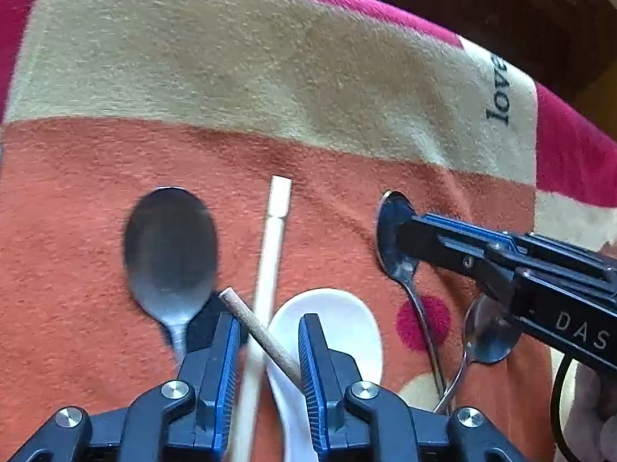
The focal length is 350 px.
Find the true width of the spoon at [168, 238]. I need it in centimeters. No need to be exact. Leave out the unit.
3
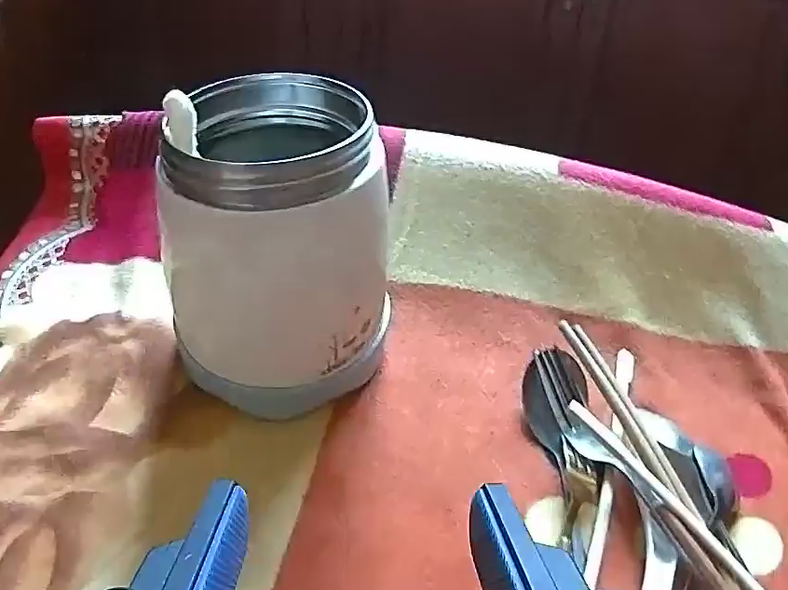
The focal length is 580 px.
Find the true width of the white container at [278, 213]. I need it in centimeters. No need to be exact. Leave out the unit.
9
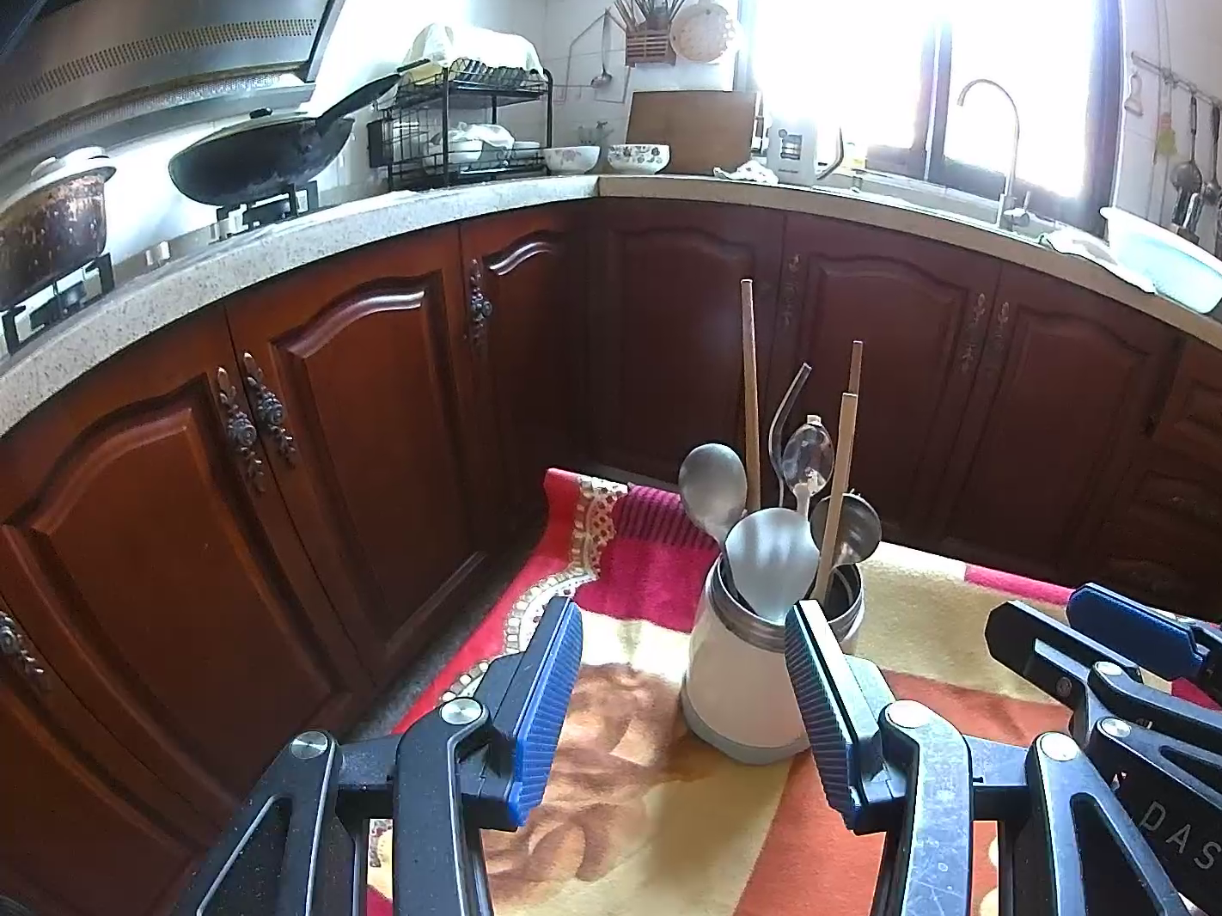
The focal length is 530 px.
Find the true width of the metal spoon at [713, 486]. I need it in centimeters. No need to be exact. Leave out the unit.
4
